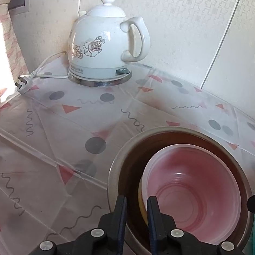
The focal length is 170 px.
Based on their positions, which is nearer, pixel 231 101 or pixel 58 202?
pixel 58 202

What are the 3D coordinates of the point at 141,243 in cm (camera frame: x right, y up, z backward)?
(1.1, -9.2, -10.9)

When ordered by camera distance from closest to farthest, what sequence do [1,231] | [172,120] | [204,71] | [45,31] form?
1. [1,231]
2. [172,120]
3. [204,71]
4. [45,31]

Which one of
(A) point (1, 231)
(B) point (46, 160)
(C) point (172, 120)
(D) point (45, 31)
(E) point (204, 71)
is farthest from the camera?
(D) point (45, 31)

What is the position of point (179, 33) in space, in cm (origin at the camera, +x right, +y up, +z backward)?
(12.4, 24.6, -36.1)

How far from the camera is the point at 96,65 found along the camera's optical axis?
312 mm

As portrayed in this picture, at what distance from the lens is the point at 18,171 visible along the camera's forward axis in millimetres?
187

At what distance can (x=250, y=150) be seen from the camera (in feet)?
0.943

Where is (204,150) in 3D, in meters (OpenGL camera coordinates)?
(0.091, -0.024, -0.181)

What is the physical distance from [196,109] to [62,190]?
307 mm

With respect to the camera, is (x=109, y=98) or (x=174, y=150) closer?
(x=174, y=150)

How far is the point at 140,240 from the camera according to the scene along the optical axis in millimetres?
112

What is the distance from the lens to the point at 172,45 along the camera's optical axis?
38.9cm

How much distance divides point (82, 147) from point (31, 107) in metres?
0.145

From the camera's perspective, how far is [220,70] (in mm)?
380

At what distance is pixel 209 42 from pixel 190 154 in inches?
12.88

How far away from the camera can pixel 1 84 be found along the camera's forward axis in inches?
14.57

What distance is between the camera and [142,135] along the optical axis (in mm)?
192

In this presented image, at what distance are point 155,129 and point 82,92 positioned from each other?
7.51 inches

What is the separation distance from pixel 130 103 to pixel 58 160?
17.2cm

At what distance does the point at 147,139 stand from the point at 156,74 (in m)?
0.285

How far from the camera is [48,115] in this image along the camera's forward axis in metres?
0.268
